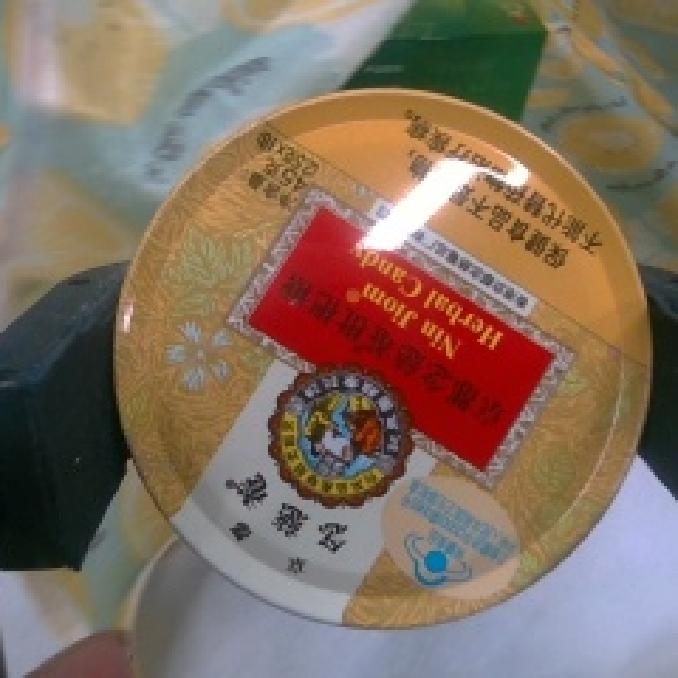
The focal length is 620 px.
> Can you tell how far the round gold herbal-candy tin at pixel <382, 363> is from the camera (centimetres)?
7.2 cm.
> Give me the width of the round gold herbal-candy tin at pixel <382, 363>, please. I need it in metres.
0.063 m.
